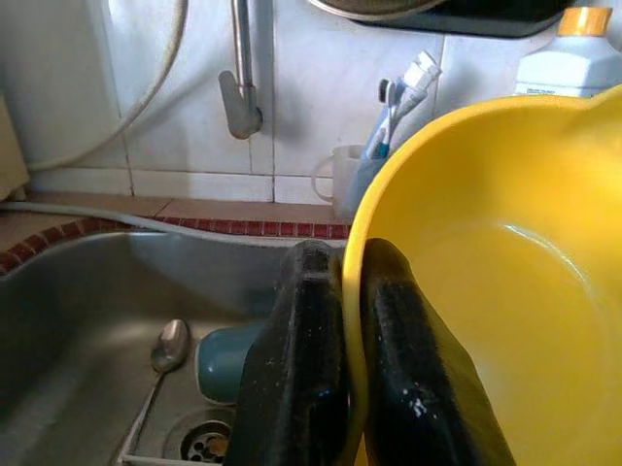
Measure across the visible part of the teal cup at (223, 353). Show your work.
True size ~ 7.3 cm
Opposite edges: (207, 398), (233, 328)
Size in the image = sqrt((233 - 207)**2 + (398 - 328)**2) = 75 px
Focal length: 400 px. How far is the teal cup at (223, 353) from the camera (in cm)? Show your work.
Distance from the camera = focal length * true size / size in the image = 400 * 7.3 / 75 = 38.9 cm
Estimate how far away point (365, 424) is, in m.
0.068
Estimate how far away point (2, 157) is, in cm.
44.1
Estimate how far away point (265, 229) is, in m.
0.452
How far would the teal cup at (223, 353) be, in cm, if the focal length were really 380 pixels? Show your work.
Distance from the camera = focal length * true size / size in the image = 380 * 7.3 / 75 = 37.0 cm
